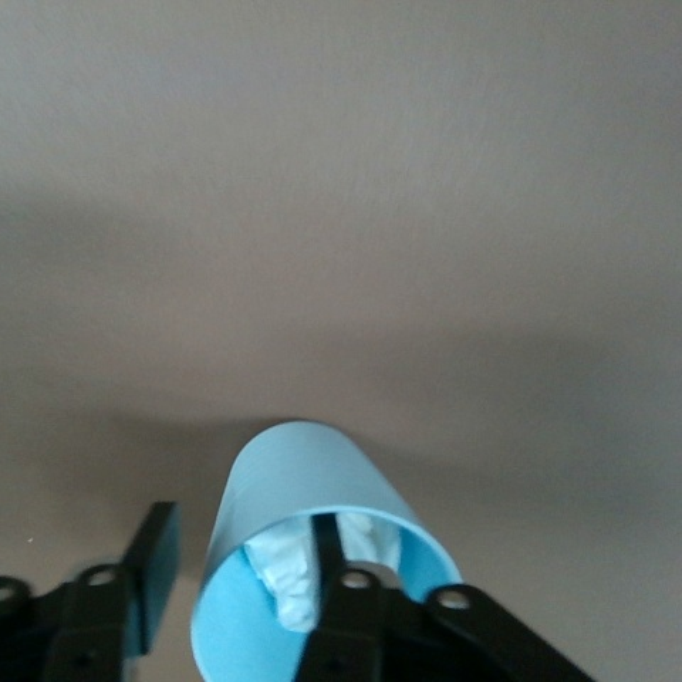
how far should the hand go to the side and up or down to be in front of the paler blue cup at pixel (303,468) Right by 1.8 centimeters; up by 2.6 centimeters
